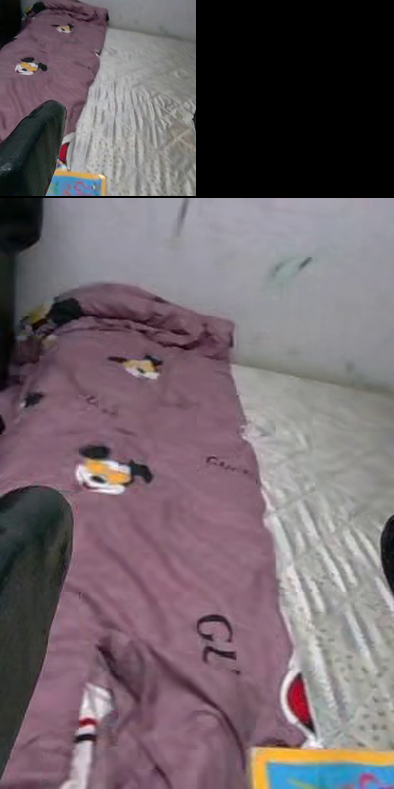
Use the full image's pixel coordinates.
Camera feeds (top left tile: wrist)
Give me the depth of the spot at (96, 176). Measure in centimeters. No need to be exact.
I'd estimate 49 cm.
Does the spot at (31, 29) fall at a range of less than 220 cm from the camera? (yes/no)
yes
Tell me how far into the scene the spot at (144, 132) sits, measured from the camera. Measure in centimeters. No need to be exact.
It's 63 cm away.
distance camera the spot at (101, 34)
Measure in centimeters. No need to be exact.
The depth is 121 cm.
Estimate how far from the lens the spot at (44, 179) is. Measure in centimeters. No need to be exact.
8 cm from the camera.
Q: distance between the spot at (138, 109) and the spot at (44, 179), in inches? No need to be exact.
It's about 26 in.
